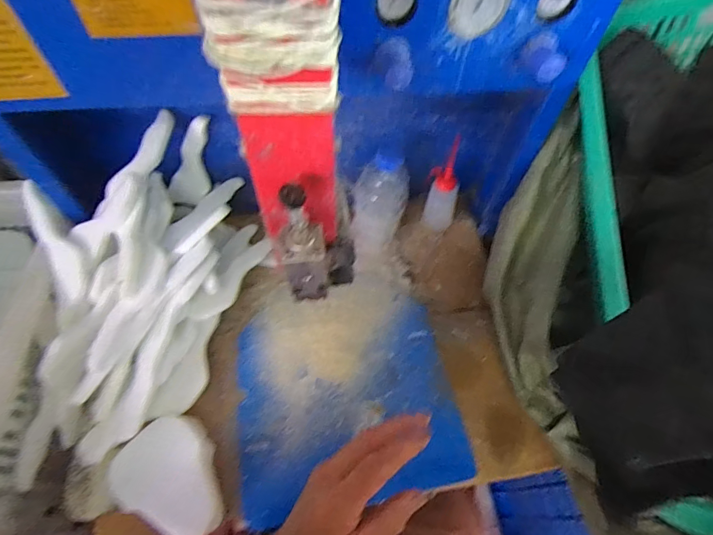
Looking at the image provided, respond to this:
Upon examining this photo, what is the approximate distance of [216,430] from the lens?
537mm

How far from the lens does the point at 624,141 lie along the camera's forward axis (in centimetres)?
49.8

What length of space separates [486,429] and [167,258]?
48.7 cm

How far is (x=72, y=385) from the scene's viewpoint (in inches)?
20.61

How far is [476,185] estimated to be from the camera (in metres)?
0.747

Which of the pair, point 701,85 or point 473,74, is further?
point 701,85

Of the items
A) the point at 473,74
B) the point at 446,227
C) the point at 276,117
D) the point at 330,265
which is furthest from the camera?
the point at 446,227

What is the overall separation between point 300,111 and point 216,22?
0.060m

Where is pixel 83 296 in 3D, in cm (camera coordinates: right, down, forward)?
(-36.9, 3.9, 53.6)

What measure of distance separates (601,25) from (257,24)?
404 mm

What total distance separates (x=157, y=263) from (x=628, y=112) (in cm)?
62.5

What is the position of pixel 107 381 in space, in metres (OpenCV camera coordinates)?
(-0.317, 0.145, 0.506)

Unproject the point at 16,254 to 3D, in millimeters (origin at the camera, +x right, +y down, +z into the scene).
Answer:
(-540, -21, 631)

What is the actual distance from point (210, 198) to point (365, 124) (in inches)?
10.82

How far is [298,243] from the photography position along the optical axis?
310mm

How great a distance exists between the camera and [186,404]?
0.540 metres

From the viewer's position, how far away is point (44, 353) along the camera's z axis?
49.9 centimetres

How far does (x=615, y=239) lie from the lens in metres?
0.402

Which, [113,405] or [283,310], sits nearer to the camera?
[113,405]

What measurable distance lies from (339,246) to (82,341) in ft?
1.286

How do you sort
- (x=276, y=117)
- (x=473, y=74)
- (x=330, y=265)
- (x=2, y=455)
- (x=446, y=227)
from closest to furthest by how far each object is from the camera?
(x=276, y=117)
(x=330, y=265)
(x=473, y=74)
(x=2, y=455)
(x=446, y=227)

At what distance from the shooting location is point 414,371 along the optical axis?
583 millimetres
